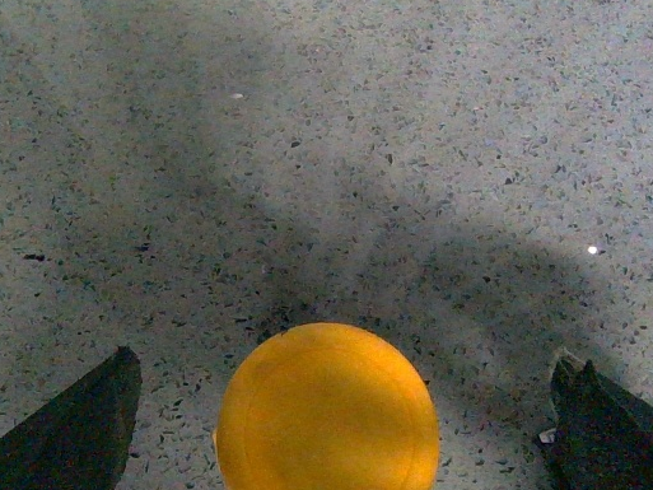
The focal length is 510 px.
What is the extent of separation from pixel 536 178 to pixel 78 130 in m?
0.176

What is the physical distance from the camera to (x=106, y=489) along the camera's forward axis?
0.274 feet

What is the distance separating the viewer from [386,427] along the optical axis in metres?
0.082

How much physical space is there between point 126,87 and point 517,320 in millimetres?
171

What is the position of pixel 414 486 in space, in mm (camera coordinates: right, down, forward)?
(14, 38, 80)

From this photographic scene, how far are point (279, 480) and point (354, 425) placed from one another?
0.015 metres

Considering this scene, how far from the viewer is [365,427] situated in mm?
82

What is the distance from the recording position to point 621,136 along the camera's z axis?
21.0 centimetres

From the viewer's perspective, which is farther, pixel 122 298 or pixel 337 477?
pixel 122 298

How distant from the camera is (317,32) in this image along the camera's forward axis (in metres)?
0.220

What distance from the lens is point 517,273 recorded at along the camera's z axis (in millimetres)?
181

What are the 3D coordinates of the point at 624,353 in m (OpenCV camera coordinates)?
(0.098, 0.036, 0.171)

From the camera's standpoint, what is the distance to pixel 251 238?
177mm

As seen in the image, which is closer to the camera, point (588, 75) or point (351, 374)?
point (351, 374)

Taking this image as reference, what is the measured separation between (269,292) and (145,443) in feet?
0.197

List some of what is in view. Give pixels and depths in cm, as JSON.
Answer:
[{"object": "yellow button", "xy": [329, 437], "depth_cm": 8.1}]

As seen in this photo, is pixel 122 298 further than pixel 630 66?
No

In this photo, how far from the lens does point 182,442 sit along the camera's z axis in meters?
0.147
